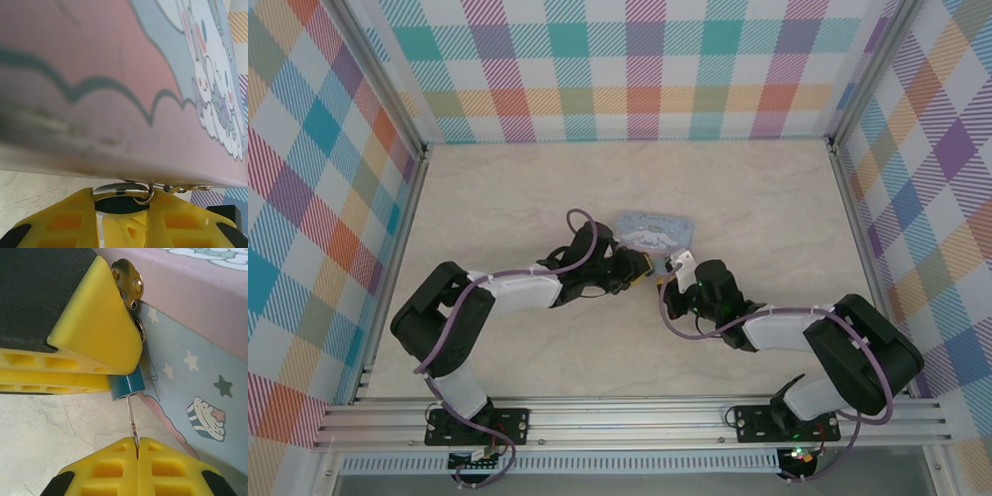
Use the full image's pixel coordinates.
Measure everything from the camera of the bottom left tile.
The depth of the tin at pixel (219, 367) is 2 in.
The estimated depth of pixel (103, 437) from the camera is 6 in.
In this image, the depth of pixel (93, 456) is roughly 3 in.
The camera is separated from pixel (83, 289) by 2 in.
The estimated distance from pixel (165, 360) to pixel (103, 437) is 4 in.
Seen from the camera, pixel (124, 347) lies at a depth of 3 in.
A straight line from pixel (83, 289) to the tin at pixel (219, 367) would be 2 in long.
